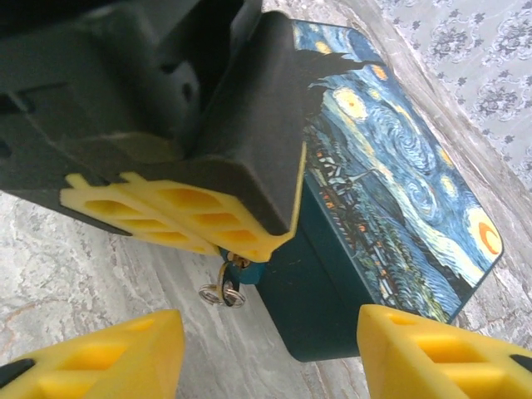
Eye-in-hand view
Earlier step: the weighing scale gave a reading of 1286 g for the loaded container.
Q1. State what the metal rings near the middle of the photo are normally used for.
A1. Metal rings like these are normally used to hold keys together.

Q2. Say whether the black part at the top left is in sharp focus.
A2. No, the black part at the top left looks soft and blurry.

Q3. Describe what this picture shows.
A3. A gripper with yellow fingers and a black body is above a grey marbled surface, near a dark teal box with a Starry Night style painting on its lid and some small metal rings.

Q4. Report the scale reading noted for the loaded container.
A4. The scale reading for the loaded container was 1286 g.

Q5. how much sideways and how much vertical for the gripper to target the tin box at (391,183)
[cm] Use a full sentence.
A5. Centering the claw on the tin box at (391,183) means moving it 6.0 centimeters right and 1.1 centimeters up.

